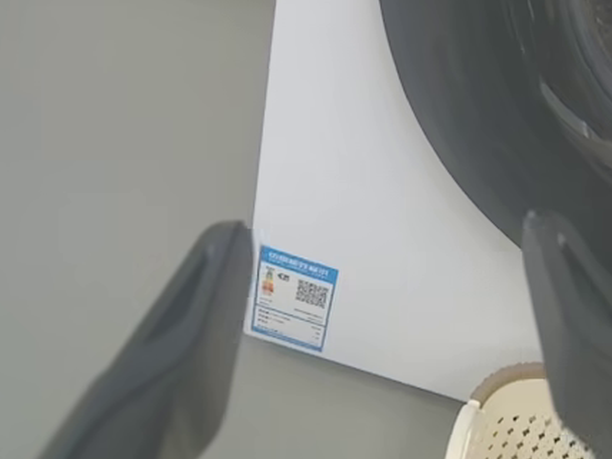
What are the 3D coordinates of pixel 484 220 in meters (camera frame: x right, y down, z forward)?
(0.130, -0.006, 0.495)

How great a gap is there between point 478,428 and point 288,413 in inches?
7.04

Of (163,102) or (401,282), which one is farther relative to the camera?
(163,102)

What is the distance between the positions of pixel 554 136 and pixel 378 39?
12.9 cm

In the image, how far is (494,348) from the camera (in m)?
0.58

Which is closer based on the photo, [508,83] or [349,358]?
[508,83]

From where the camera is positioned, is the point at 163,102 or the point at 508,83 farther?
the point at 163,102

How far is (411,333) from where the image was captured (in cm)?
60.6

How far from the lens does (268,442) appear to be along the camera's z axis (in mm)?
590

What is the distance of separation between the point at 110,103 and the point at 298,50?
18.50 inches

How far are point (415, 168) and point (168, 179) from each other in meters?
0.38

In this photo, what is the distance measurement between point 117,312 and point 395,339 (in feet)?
0.81

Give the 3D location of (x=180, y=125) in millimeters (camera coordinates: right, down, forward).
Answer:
(-149, -128, 865)

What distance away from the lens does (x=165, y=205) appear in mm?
766

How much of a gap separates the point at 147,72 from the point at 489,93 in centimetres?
62.6

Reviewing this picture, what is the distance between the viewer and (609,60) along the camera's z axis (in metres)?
0.41

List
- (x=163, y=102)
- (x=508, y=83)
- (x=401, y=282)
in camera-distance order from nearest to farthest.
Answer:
(x=508, y=83) < (x=401, y=282) < (x=163, y=102)

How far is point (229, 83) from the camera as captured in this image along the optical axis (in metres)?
0.94

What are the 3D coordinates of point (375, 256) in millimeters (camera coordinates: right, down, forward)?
(57, 22, 561)

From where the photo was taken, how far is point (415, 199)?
509 mm

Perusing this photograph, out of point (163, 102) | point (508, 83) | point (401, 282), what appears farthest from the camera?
point (163, 102)

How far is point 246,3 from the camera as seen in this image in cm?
111.6

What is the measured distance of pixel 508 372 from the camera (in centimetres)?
50.3
